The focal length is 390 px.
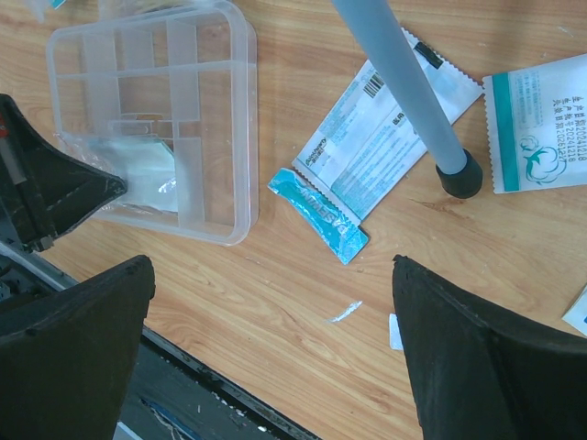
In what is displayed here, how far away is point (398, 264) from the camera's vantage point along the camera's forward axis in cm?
14.1

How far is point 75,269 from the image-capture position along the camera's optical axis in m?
0.421

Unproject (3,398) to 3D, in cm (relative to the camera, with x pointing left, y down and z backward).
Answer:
(5.3, 3.3, -7.0)

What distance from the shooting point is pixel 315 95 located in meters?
0.244

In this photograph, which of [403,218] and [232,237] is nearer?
[403,218]

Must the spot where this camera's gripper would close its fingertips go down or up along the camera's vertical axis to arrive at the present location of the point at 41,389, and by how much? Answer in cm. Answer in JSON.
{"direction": "down", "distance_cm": 1.8}

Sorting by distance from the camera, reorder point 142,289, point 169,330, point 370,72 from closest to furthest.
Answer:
point 142,289
point 370,72
point 169,330

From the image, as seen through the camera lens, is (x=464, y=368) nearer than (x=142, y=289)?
Yes

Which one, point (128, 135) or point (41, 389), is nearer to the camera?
point (41, 389)

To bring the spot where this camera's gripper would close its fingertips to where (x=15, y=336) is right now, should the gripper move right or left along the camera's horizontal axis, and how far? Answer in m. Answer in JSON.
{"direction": "left", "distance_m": 0.044}

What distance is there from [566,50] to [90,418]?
23.4 centimetres

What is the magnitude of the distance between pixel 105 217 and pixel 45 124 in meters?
0.127

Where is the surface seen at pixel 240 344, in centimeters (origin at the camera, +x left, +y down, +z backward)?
(4.3, 10.2, -32.2)

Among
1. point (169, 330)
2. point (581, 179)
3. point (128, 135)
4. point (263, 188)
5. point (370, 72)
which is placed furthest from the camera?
point (169, 330)

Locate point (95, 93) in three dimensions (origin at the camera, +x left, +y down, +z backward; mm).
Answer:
(176, -113, -343)

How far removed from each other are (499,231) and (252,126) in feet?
0.539

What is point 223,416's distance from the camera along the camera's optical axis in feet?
1.160

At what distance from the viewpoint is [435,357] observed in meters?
0.104

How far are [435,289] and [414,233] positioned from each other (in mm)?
131

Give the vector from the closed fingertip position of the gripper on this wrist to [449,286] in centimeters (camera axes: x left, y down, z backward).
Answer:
(-5.3, 0.1, 3.9)

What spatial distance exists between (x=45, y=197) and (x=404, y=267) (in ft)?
0.814

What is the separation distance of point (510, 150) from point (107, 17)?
316 millimetres

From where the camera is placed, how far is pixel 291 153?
0.857 feet

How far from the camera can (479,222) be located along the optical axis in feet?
0.704

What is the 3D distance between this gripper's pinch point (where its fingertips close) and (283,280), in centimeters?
14.1

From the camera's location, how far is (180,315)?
1.153ft

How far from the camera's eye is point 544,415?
62 mm
